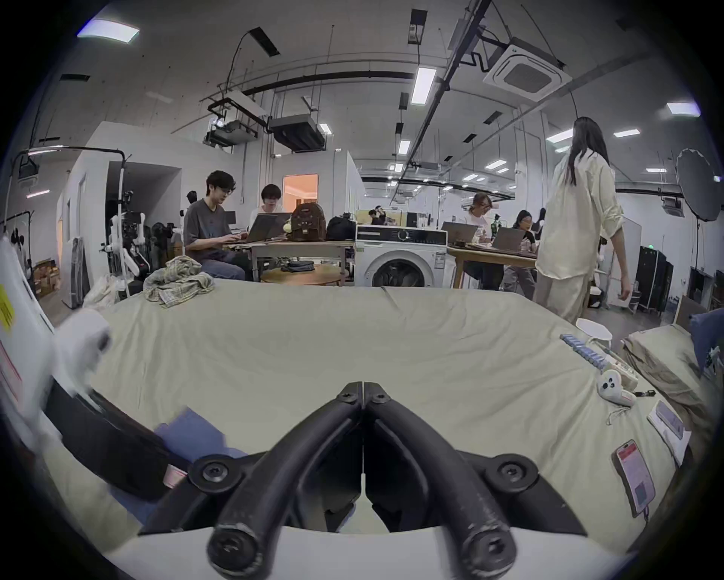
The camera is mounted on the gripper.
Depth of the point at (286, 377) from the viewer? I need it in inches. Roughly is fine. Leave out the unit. 14
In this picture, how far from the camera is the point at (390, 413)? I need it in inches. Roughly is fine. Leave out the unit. 3
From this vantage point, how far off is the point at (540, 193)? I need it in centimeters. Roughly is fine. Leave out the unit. 432
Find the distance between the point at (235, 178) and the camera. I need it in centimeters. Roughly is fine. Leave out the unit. 485
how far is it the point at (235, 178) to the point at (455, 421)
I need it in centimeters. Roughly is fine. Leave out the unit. 678
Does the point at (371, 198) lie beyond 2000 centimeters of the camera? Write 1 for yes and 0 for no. 0
